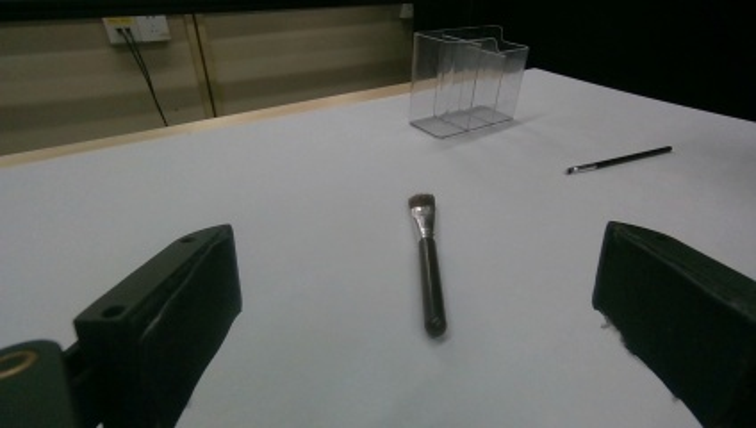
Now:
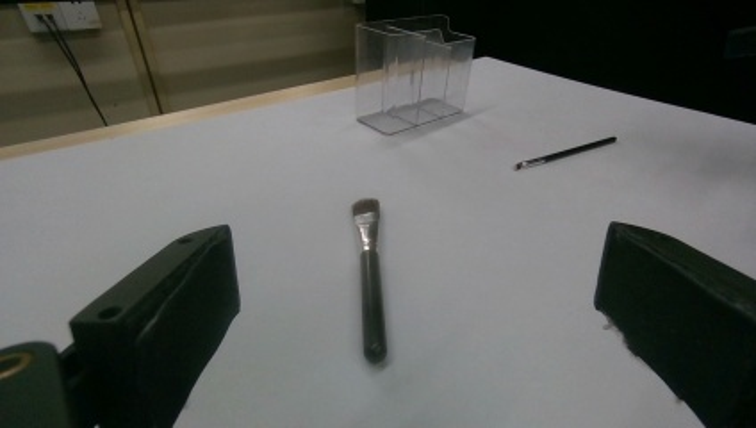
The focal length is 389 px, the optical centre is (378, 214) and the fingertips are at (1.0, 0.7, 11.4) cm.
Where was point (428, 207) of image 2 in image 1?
[481, 205]
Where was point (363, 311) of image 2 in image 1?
[422, 290]
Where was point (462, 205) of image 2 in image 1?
[514, 205]
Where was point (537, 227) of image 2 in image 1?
[589, 228]
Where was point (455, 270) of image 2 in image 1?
[509, 261]
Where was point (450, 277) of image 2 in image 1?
[504, 267]
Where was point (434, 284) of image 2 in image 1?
[489, 272]
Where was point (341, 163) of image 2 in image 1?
[396, 162]
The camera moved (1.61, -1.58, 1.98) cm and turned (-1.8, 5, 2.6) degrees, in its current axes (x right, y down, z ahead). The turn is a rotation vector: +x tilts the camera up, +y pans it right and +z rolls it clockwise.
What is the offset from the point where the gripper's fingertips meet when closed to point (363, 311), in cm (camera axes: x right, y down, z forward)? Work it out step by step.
In image 1: (422, 290)
Lens distortion: small
Without the rotation = (422, 290) rotated by (1.8, -5, -2.6) degrees = (391, 276)
Parallax in y = 276 - 311 = -35 px
Pixels from centre = 276 - 214 = 62 px
Depth = (focal length × move down - pixels from centre × move ahead) / parallax = (389 × (-1.58) - 62 × 1.98) / (-35) = (-614.62 - 122.76) / (-35) = -737.38 / (-35) = 21.1 cm
Right of the camera = (x - centre x) × depth / focal length = (363 - 378) × 21.1 / 389 = -0.8 cm
Down from the camera = (y - centre y) × depth / focal length = (311 - 214) × 21.1 / 389 = 5.3 cm
Offset = (right, down, depth) - fingertips = (-0.8, 5.3, 21.1) - (1.0, 0.7, 11.4) = (-1.8, 4.6, 9.7) cm
Is that point where the fingertips would close? no
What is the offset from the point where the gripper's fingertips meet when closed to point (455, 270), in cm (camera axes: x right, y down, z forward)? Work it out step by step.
In image 1: (509, 261)
Lens distortion: small
Without the rotation = (509, 261) rotated by (1.8, -5, -2.6) degrees = (474, 243)
Parallax in y = 243 - 270 = -27 px
Pixels from centre = 243 - 214 = 29 px
Depth = (focal length × move down - pixels from centre × move ahead) / parallax = (389 × (-1.58) - 29 × 1.98) / (-27) = (-614.62 - 57.42) / (-27) = -672.04 / (-27) = 24.9 cm
Right of the camera = (x - centre x) × depth / focal length = (455 - 378) × 24.9 / 389 = 4.9 cm
Down from the camera = (y - centre y) × depth / focal length = (270 - 214) × 24.9 / 389 = 3.6 cm
Offset = (right, down, depth) - fingertips = (4.9, 3.6, 24.9) - (1.0, 0.7, 11.4) = (3.9, 2.9, 13.5) cm
Is that point where the fingertips would close? no
